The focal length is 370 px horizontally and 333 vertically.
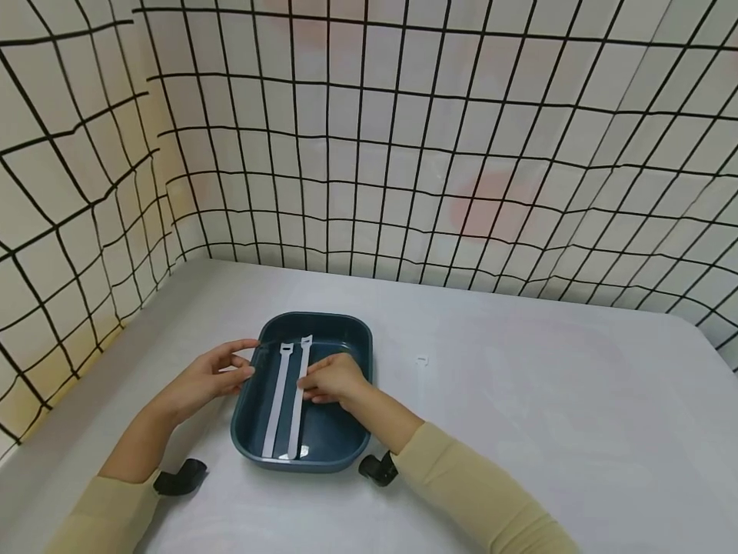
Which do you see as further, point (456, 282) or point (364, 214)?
point (456, 282)

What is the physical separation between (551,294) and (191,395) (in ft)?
2.277

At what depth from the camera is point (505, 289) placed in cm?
77.7

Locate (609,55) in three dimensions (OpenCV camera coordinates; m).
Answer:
(0.309, -0.316, 0.492)

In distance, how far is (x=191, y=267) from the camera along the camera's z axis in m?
0.740

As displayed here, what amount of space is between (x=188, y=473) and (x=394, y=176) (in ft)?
1.825

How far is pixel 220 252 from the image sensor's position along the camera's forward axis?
2.569ft

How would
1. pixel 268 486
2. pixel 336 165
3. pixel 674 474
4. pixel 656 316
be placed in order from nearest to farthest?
pixel 268 486 → pixel 674 474 → pixel 336 165 → pixel 656 316

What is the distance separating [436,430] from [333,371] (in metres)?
0.144

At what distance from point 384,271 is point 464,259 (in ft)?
0.549

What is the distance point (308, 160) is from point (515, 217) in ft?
1.243

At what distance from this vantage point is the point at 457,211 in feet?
2.227

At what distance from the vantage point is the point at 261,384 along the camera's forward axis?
519 mm

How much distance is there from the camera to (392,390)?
55.0cm

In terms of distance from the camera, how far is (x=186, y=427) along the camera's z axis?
1.394 ft

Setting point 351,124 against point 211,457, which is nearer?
point 211,457

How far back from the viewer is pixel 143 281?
0.600 metres

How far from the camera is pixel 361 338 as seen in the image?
0.548m

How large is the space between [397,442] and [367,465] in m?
0.062

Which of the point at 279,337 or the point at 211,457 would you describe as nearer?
the point at 211,457

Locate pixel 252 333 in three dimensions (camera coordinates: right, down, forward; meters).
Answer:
(-0.194, 0.104, 0.610)

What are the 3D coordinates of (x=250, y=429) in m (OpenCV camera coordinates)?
(-0.151, 0.217, 0.467)

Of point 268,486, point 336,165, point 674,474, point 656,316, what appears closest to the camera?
point 268,486
